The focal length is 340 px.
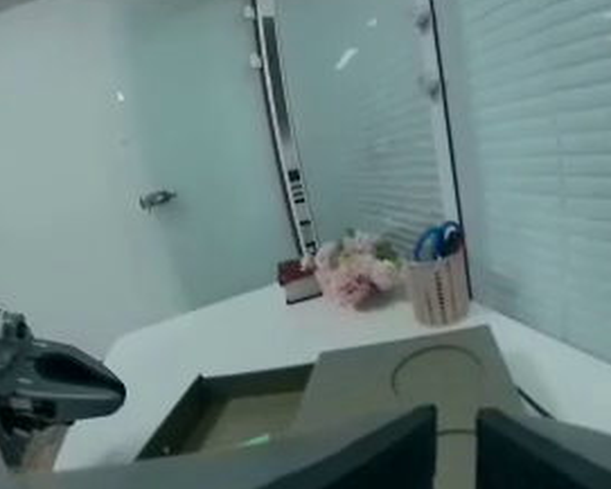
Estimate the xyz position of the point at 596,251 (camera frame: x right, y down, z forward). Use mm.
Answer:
(287, 9, 256)

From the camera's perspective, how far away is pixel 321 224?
1.346 meters

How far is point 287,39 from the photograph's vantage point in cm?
122.1

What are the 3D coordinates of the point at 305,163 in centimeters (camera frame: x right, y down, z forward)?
(-0.8, -30.7, 132.6)

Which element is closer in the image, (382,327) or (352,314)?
(382,327)

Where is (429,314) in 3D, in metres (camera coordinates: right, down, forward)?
(0.156, 0.094, 0.421)

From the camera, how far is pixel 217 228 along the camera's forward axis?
2.209 metres

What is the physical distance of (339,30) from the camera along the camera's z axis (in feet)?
2.432

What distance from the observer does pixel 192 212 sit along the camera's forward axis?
217.4 centimetres

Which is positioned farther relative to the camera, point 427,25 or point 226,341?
point 226,341

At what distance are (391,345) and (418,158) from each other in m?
0.340

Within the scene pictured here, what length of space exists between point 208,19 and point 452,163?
2210mm

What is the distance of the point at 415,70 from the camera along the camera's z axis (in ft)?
1.580

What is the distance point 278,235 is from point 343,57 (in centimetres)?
158.9

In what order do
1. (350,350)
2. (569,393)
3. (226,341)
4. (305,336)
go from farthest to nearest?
(226,341) → (305,336) → (350,350) → (569,393)

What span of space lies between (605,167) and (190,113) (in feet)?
7.311

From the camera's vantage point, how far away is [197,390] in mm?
404

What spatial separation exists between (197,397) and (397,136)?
0.511m

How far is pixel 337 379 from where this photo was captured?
1.032 feet

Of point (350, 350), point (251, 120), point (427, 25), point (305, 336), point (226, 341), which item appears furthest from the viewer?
point (251, 120)

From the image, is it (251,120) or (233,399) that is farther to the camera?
(251,120)

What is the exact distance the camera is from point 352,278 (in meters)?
0.523

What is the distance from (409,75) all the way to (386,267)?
31.6 cm
